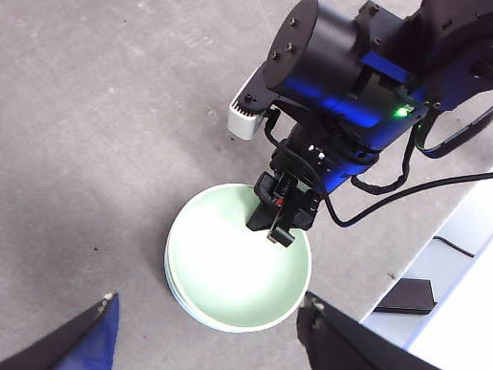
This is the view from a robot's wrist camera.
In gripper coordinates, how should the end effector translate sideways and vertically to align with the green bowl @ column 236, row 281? Go 2.7 cm to the right and 14.5 cm down.
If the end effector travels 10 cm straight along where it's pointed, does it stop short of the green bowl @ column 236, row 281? yes
